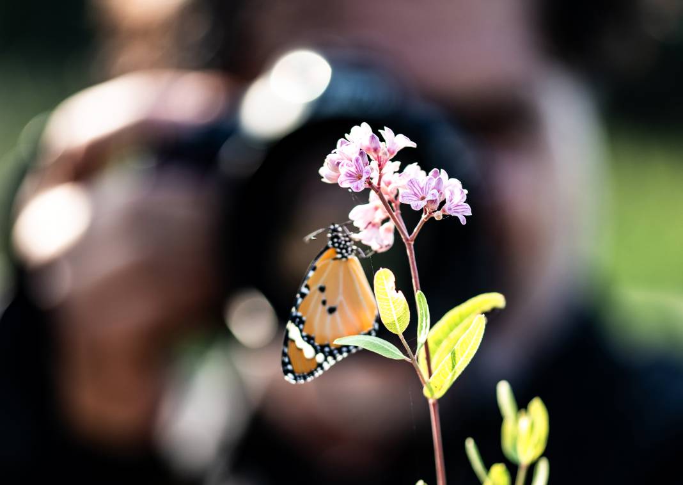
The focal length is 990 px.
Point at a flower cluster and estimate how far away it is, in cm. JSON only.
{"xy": [389, 184], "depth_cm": 25.4}
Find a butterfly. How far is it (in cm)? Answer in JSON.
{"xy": [329, 310], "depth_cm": 27.9}
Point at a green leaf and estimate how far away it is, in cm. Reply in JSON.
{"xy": [455, 322], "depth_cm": 24.9}
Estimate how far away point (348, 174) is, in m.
0.232
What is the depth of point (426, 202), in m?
0.236
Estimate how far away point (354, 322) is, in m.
0.268
